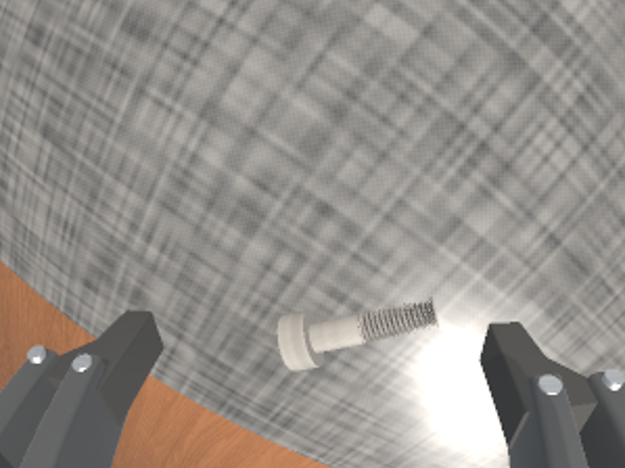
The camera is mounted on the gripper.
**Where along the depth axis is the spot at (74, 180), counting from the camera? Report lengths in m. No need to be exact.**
Approx. 0.10 m

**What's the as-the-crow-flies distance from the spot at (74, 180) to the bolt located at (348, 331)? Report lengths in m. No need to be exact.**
Approx. 0.09 m

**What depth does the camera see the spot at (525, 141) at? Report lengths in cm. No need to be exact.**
Approx. 8 cm

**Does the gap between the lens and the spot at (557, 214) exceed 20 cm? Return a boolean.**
False

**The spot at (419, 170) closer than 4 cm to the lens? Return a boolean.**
False

